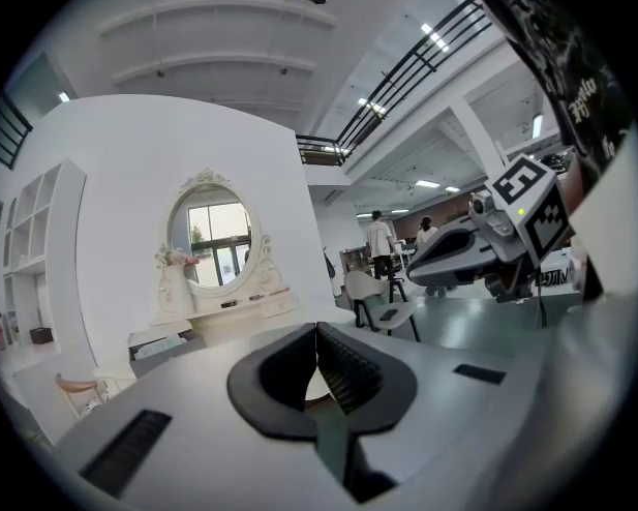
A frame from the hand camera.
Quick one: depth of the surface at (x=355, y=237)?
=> 4.586 meters.
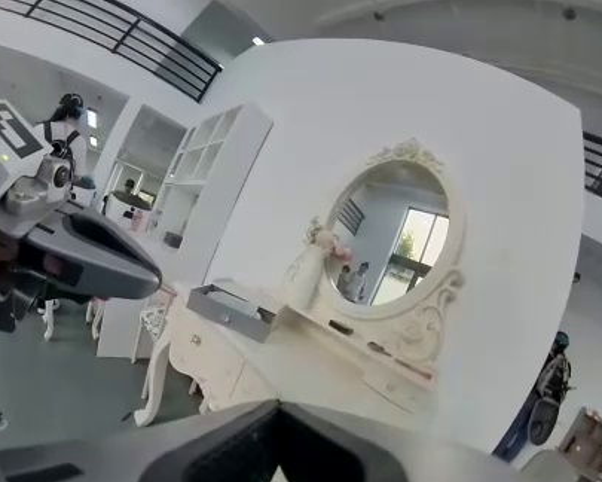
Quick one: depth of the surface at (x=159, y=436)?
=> 0.049 meters.
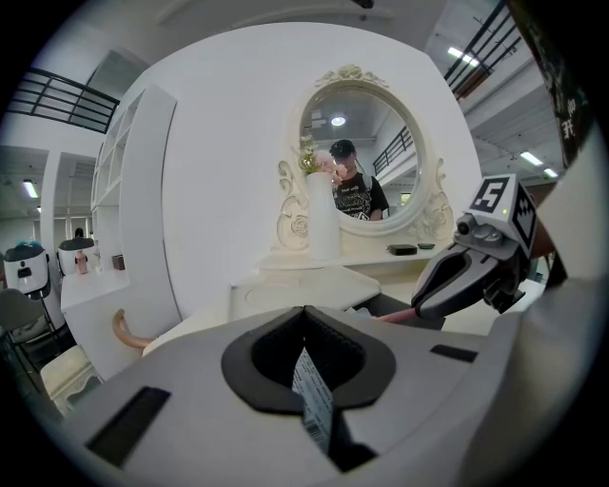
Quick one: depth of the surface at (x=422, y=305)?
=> 0.119 meters.
